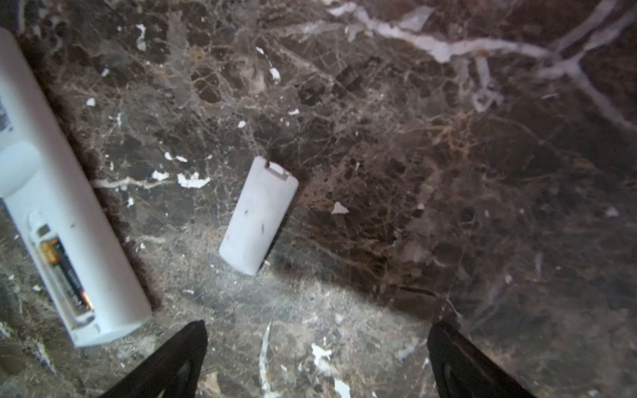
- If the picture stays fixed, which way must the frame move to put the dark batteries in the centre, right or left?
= left
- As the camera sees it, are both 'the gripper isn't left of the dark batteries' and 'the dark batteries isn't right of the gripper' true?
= yes
